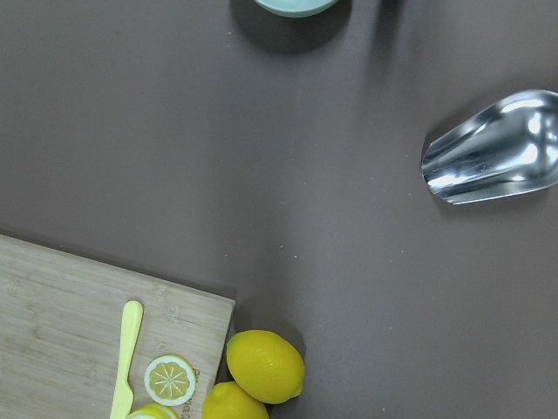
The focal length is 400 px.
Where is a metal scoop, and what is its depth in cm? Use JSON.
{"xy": [500, 154], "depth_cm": 41.1}
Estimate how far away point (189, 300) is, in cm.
45.2
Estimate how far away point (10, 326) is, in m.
0.473
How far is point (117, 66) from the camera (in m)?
0.465
